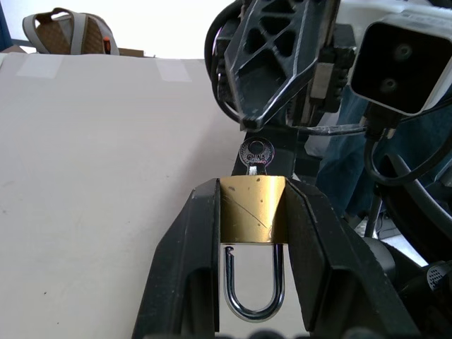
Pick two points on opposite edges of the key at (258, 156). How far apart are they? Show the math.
Real size ~ 1.5 cm
Edges: (239, 156), (273, 156)
Size in the image = 273 - 239 = 34 px
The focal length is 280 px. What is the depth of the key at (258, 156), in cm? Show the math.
Distance from the camera = focal length * real size / size in the image = 280 * 1.5 / 34 = 12.4 cm
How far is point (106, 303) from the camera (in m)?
0.193
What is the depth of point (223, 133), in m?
0.392
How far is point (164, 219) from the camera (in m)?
0.259
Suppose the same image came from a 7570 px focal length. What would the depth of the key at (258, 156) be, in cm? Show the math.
Distance from the camera = focal length * real size / size in the image = 7570 * 1.5 / 34 = 334.0 cm
